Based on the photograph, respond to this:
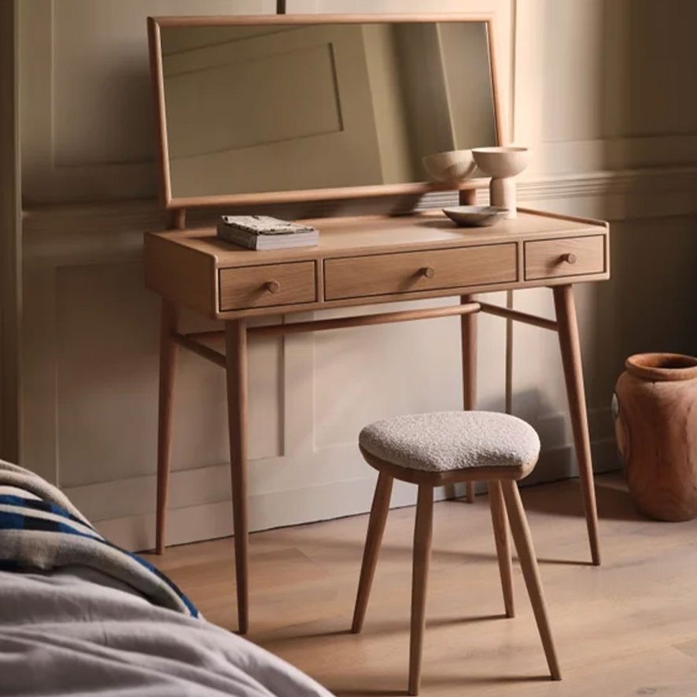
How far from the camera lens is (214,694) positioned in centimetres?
214

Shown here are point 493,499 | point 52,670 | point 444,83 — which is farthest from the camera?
point 444,83

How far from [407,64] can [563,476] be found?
1.56m

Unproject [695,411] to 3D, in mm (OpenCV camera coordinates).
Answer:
(955, 172, 5475)

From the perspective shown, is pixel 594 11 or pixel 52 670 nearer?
pixel 52 670

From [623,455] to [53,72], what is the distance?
199 cm

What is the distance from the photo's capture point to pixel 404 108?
17.0ft

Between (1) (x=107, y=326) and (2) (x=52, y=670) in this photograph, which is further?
(1) (x=107, y=326)

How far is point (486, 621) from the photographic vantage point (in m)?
4.58

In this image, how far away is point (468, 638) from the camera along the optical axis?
4444mm

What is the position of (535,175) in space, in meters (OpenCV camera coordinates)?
(0.54, -0.50, 5.78)

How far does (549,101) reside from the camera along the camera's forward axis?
18.9 ft

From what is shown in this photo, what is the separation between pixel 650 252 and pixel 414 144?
4.16ft

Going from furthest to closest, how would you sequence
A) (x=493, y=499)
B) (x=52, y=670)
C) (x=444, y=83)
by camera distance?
(x=444, y=83) → (x=493, y=499) → (x=52, y=670)

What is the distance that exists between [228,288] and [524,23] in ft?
5.66

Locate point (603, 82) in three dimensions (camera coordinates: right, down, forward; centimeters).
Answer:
(76, -79, 592)

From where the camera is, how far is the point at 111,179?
489cm

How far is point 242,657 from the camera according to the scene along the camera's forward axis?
230 centimetres

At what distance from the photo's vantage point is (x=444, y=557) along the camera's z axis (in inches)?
203

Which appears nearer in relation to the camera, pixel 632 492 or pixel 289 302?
pixel 289 302

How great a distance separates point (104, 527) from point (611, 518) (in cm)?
147

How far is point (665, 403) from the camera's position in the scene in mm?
5435

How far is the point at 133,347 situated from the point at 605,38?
1.79 m
